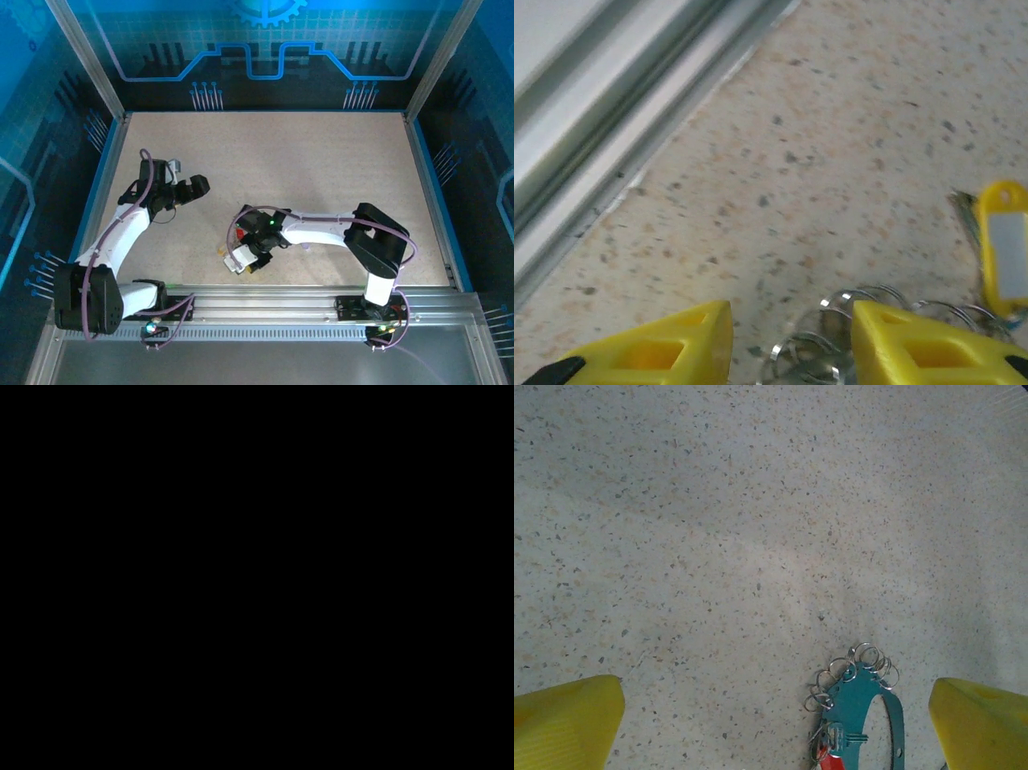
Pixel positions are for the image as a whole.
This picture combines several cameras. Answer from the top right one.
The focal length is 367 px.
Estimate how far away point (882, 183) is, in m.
0.124
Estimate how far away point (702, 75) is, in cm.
11.8
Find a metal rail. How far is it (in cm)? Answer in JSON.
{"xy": [598, 94], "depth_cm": 11.2}
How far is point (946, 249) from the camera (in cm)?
12.7
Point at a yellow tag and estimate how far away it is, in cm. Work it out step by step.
Location: (1009, 249)
Edge pixels: (999, 180), (1017, 309)
Size in the image = √((1017 - 999)² + (309 - 180)²) = 130 px
True size ≈ 4.7 cm
Depth = focal length × true size / size in the image = 367 × 4.7 / 130 = 13.3 cm
